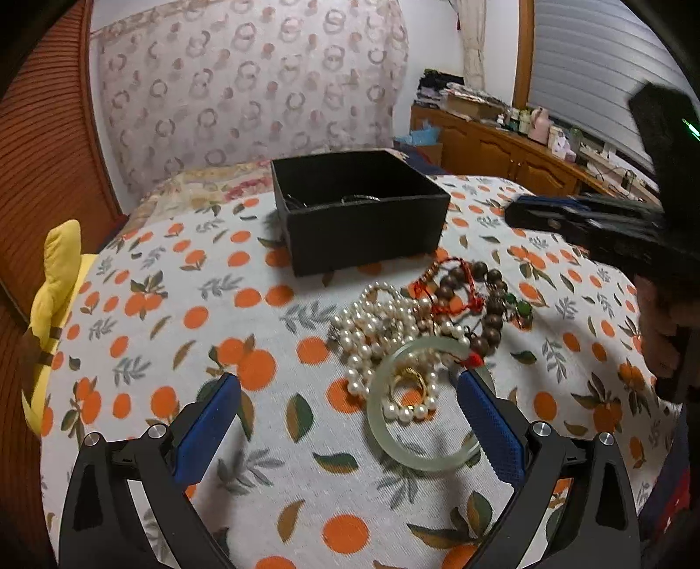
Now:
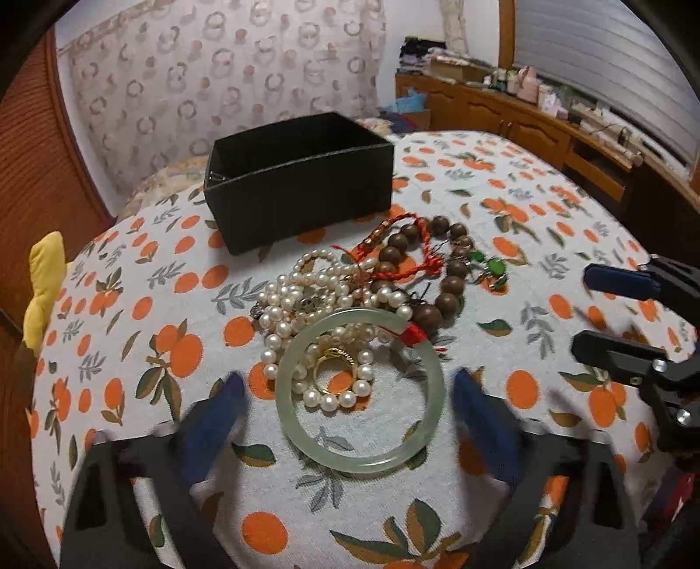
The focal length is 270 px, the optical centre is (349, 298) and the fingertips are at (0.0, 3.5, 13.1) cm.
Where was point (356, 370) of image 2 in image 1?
[425, 388]
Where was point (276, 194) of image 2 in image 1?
[350, 228]
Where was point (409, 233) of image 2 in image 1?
[459, 276]
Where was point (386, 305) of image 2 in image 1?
[449, 336]
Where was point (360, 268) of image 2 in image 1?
[422, 302]
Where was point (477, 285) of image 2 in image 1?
[509, 322]
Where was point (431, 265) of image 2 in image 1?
[476, 304]
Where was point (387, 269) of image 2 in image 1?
[444, 305]
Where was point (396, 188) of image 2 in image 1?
[440, 232]
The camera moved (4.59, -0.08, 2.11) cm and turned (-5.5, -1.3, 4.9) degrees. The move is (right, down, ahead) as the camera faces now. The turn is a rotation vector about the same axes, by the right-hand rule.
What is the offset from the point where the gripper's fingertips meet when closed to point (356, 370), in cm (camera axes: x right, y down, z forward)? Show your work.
In image 1: (425, 388)
Lens distortion: too large to triangulate
Estimated depth ≈ 12.2 cm
Right of the camera = (x - centre x) · depth / focal length = (356 - 349) · 12.2 / 270 = 0.3 cm
Down from the camera = (y - centre y) · depth / focal length = (370 - 298) · 12.2 / 270 = 3.3 cm
From the fingertips = (right, down, depth) - fingertips = (0.3, 3.3, 12.2) - (0.0, 3.5, 13.1) = (0.3, -0.2, -0.9) cm
Between the fingers? yes
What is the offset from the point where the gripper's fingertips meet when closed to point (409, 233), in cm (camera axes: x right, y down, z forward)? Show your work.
In image 1: (459, 276)
Lens distortion: too large to triangulate
Estimated depth ≈ 17.1 cm
Right of the camera = (x - centre x) · depth / focal length = (409 - 349) · 17.1 / 270 = 3.8 cm
Down from the camera = (y - centre y) · depth / focal length = (233 - 298) · 17.1 / 270 = -4.1 cm
From the fingertips = (right, down, depth) - fingertips = (3.8, -4.1, 17.1) - (0.0, 3.5, 13.1) = (3.8, -7.6, 4.0) cm
Between the fingers? no
